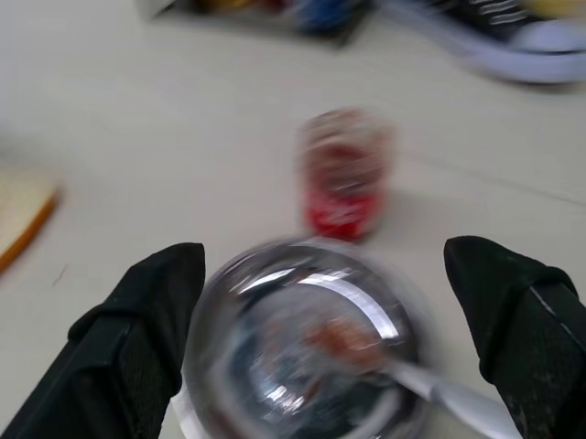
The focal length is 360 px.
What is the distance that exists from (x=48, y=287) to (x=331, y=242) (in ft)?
0.666

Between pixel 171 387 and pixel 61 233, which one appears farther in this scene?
pixel 61 233

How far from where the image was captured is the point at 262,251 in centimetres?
24.5

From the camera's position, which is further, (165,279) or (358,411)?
(358,411)

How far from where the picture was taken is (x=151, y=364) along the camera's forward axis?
68 mm

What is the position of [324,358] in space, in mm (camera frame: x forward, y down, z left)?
(214, 82, -21)

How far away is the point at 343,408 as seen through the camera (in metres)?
0.194

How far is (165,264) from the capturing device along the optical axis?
0.081 metres

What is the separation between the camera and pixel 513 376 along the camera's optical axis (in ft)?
0.235

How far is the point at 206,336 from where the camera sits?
8.54 inches

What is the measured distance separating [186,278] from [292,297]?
0.160 metres

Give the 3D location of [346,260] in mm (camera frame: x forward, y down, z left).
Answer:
(236, 26, -37)

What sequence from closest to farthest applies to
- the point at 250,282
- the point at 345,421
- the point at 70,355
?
the point at 70,355
the point at 345,421
the point at 250,282

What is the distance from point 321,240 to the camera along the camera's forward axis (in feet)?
0.831

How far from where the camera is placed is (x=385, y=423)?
0.180 meters

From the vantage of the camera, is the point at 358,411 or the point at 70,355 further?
the point at 358,411

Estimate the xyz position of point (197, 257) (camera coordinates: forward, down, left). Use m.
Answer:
(0.100, 0.010, 0.025)

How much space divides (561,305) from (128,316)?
7.7 cm

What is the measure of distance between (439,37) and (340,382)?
1.296 feet

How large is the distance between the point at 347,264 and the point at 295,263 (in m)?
0.035

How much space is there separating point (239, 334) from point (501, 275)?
17.7cm

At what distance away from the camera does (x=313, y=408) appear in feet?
0.649

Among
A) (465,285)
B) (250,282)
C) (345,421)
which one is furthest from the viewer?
(250,282)
